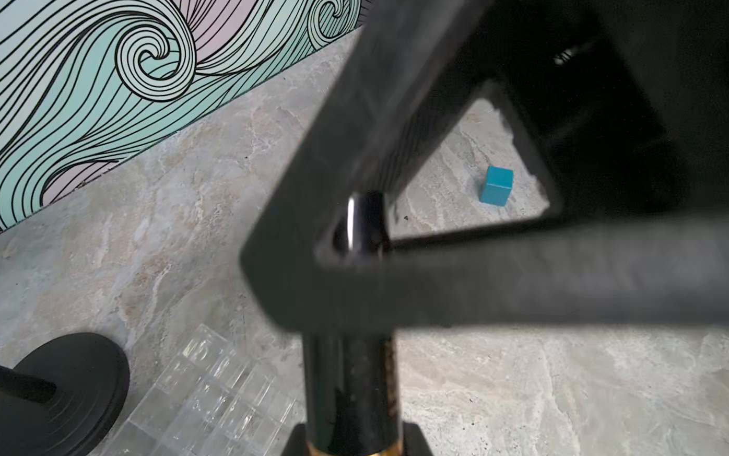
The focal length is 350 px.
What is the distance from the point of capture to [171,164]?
1.582 feet

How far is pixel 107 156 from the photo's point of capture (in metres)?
0.497

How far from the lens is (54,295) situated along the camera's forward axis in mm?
366

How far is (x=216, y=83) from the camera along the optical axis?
1.897 feet

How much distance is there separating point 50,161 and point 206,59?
9.88 inches

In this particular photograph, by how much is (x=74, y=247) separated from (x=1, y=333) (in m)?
0.103

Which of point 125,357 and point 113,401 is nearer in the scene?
point 113,401

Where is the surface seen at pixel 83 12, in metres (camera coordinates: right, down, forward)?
(-0.334, -0.239, 0.417)

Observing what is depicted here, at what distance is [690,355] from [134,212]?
0.605 m

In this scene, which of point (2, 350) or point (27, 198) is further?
point (27, 198)

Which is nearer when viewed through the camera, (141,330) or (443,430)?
(443,430)

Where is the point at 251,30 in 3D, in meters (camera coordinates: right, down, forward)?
(-0.186, -0.303, 0.583)

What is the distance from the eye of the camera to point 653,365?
0.316 metres

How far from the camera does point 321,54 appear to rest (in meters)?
0.643

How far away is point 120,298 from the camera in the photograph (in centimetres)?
36.2

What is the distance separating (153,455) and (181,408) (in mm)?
37

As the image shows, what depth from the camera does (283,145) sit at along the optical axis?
49.9 centimetres
